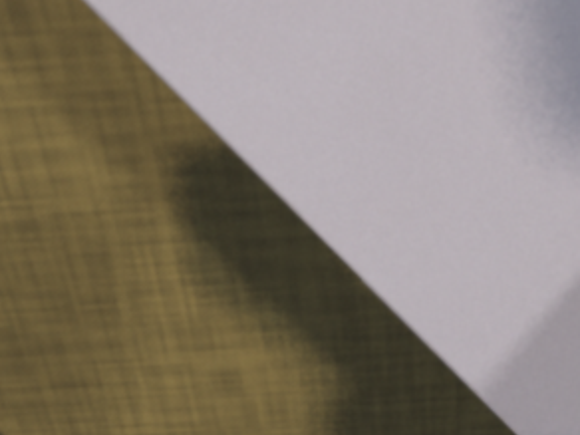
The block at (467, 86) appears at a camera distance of 10.7 cm.
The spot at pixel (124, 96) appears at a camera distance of 14.7 cm.
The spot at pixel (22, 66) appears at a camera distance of 14.5 cm.
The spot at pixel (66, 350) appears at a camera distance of 17.6 cm.
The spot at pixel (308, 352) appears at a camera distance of 17.5 cm.
